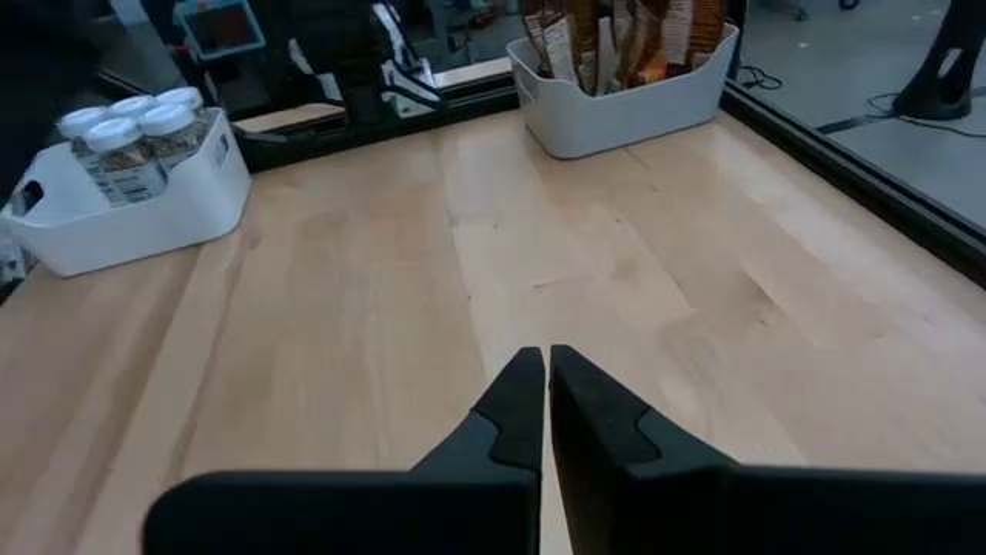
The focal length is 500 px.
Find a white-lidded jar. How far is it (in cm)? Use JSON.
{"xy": [80, 121], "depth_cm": 45.3}
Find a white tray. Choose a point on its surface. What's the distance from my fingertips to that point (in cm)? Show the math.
Where the fingertips would meet: at (544, 364), depth ≈ 10.9 cm
White tray: at (580, 124), depth ≈ 45.6 cm
Forward = object depth − fingertip depth = 45.6 − 10.9 = 34.7 cm
Right of the fingertips ≈ 6.6 cm
Down from the fingertips ≈ -16.1 cm
Total distance = √(forward² + right² + down²) = √(34.7² + 6.6² + (-16.1)²) = 38.8 cm
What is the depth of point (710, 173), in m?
0.431
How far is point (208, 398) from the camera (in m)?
0.329
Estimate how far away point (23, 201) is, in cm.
48.0
